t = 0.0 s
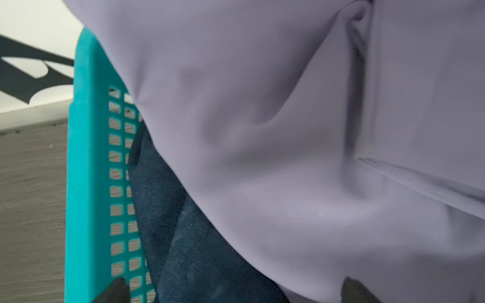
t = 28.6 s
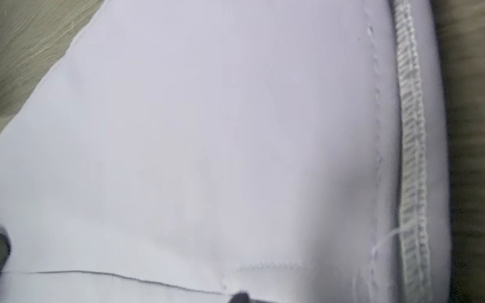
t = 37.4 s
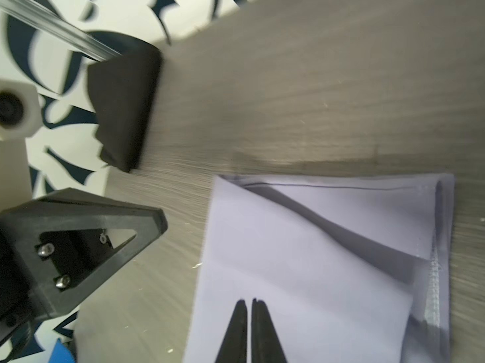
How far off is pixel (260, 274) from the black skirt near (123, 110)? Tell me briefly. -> Looks like 403mm.
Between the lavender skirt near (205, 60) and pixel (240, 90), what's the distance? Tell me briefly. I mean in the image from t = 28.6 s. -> About 21mm apart.
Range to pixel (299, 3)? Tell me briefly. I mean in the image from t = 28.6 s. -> 106mm from the camera.
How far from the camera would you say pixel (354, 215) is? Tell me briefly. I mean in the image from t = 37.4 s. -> About 160mm from the camera.
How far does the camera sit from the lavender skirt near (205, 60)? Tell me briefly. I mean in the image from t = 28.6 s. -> About 142mm.
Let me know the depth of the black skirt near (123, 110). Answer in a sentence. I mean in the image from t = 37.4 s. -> Its depth is about 441mm.
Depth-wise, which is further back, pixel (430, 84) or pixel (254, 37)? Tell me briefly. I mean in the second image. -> Farther: pixel (254, 37)
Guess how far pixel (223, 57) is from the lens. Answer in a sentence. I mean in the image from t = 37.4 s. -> I'd estimate 322mm.
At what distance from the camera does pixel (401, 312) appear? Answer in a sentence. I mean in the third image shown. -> It's 126mm away.
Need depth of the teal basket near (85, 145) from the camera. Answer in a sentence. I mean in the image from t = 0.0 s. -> That's 157mm.
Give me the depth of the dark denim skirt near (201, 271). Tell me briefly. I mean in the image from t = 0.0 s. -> 158mm or so.
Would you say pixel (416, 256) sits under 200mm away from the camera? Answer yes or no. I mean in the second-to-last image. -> Yes.
